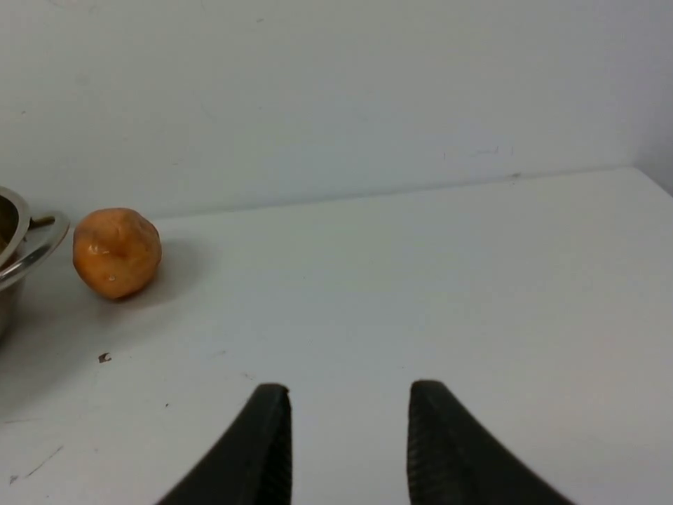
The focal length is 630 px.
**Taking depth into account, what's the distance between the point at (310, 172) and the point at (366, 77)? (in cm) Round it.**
It's about 10 cm.

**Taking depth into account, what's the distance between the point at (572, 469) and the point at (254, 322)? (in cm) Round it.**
It's about 22 cm.

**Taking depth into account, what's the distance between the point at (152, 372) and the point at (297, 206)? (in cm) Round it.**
It's about 24 cm.

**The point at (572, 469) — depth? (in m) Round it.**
It's 0.32 m away.

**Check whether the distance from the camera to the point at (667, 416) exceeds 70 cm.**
No.

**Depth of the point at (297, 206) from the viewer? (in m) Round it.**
That's 0.60 m.

